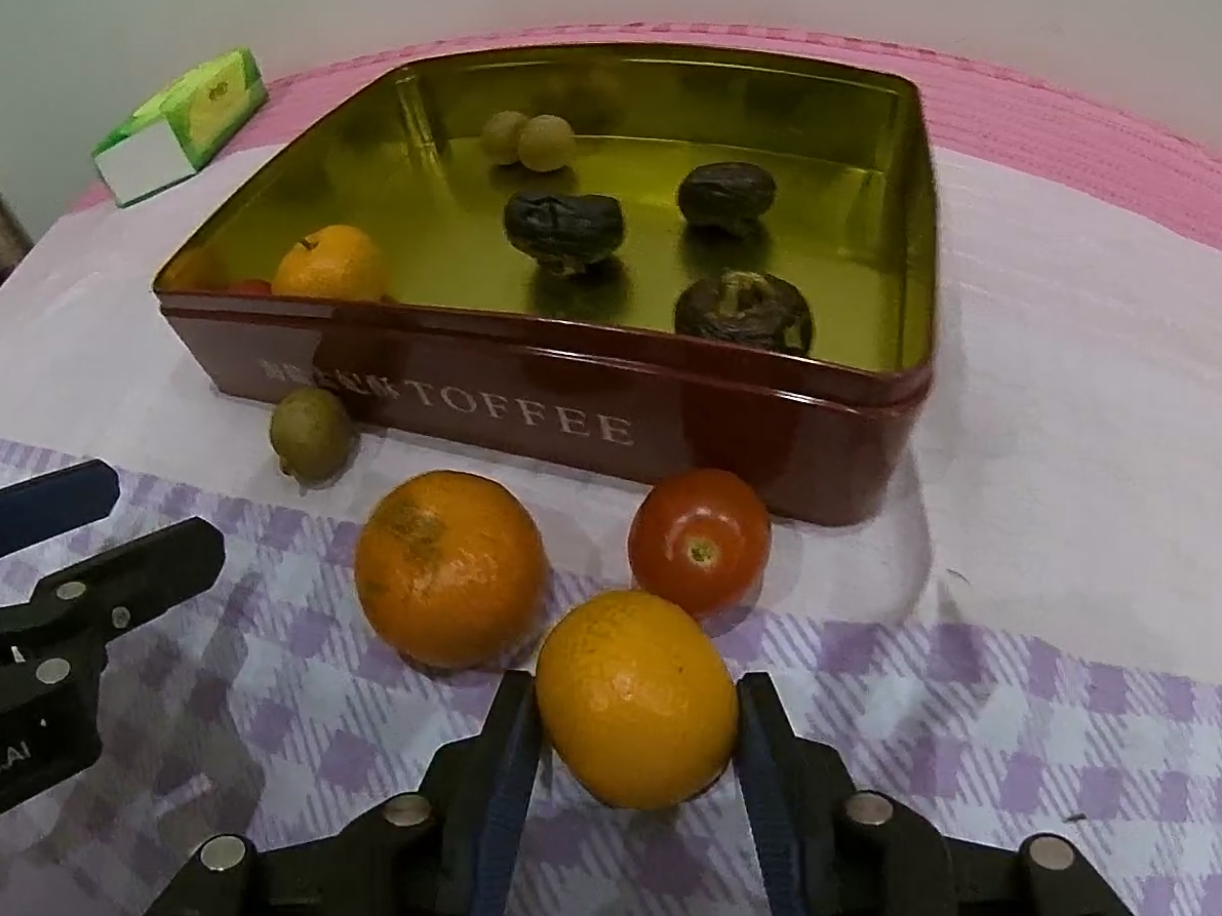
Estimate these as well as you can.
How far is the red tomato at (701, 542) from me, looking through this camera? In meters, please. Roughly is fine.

0.12m

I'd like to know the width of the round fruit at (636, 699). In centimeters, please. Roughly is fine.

3cm

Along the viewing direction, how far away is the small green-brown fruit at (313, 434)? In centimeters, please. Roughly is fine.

16cm

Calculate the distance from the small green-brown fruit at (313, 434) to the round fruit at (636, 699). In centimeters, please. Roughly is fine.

12cm

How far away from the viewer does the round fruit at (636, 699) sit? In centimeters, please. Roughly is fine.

10cm

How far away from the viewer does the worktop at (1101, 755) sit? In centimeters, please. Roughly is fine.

11cm

